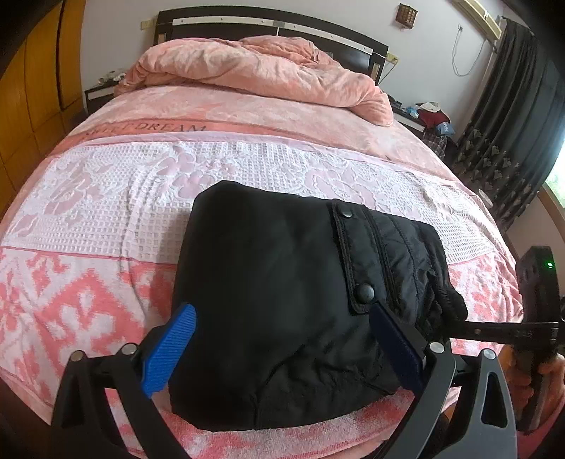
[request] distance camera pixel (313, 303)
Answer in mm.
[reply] approximately 165 mm
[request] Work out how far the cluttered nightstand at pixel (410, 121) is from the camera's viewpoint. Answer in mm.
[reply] approximately 1548 mm
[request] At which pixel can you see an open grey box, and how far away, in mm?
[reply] no open grey box in this image
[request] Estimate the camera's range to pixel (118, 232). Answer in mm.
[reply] approximately 252 mm
